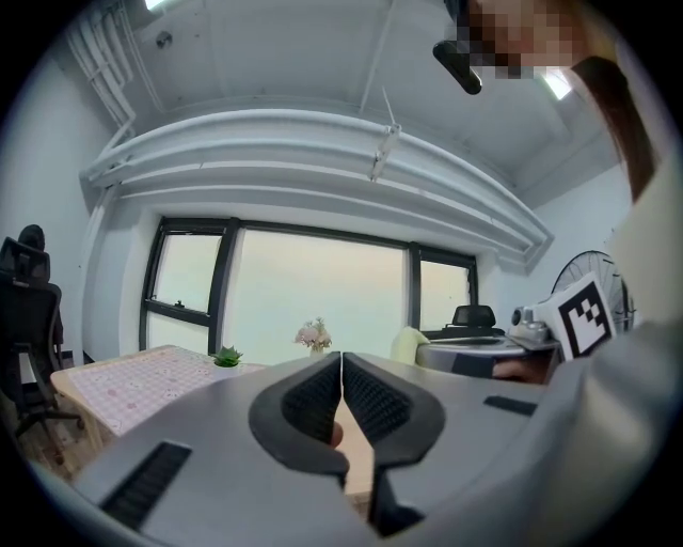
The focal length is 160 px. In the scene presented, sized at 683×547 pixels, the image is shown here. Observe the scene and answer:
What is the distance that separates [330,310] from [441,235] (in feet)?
3.88

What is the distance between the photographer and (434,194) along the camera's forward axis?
107.8cm

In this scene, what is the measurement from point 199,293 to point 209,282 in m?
0.15

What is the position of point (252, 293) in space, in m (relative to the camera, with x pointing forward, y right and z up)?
(1.252, -0.744, -0.164)

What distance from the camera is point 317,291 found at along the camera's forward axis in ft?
4.39

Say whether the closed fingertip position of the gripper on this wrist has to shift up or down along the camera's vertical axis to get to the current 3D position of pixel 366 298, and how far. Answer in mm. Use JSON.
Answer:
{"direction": "down", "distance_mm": 165}

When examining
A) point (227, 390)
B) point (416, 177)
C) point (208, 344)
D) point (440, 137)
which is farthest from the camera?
point (208, 344)

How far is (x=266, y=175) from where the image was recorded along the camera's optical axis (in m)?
1.06

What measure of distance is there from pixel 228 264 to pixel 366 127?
4.533 feet

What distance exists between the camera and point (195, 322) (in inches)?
42.14

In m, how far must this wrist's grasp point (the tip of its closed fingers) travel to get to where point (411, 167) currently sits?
1.17

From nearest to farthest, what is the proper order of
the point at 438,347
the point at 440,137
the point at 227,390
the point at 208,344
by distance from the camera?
the point at 227,390
the point at 438,347
the point at 440,137
the point at 208,344

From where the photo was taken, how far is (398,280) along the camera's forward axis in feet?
4.85

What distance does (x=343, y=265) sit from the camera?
1418 millimetres

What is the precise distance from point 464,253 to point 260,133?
2.20 metres

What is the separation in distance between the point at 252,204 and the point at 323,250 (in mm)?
690

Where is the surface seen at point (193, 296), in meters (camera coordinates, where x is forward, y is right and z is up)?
(1.144, -1.321, -0.203)

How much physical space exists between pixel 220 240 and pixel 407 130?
1.62 metres

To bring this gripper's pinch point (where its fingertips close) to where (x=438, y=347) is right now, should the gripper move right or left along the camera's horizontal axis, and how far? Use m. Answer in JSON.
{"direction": "right", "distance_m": 0.086}

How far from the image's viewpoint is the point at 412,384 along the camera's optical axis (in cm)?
5.7

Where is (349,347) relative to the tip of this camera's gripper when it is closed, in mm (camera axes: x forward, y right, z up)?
(1180, 64, -572)

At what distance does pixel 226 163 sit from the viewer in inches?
35.28

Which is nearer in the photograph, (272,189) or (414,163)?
(414,163)

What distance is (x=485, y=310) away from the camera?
3.382 ft

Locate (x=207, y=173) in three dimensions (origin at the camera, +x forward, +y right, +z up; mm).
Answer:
(952, -1075, 810)

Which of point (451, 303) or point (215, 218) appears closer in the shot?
point (215, 218)

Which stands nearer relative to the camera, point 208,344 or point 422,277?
point 208,344
